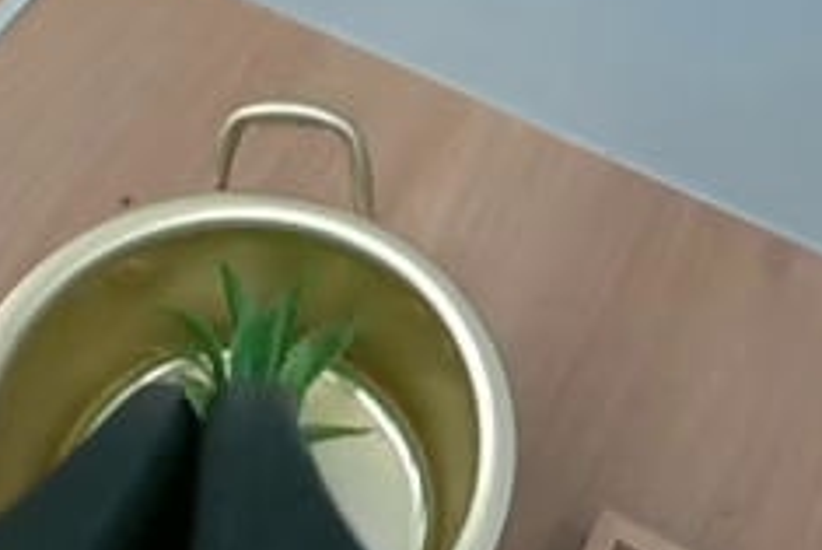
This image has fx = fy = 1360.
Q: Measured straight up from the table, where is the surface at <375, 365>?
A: approximately 2.1cm
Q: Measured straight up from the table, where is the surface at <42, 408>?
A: approximately 3.3cm
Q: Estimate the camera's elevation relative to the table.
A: approximately 43.8cm
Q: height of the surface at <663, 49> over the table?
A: approximately 7.2cm
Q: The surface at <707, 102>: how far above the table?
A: approximately 5.4cm
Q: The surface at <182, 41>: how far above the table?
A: approximately 0.0cm
